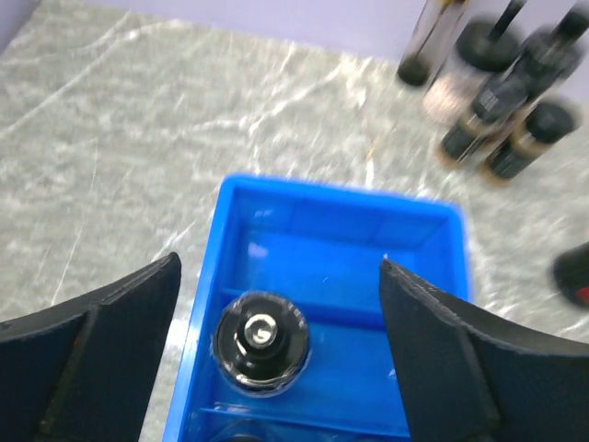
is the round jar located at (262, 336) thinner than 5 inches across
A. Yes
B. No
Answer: A
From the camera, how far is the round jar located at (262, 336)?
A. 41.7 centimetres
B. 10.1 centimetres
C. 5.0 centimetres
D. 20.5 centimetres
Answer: D
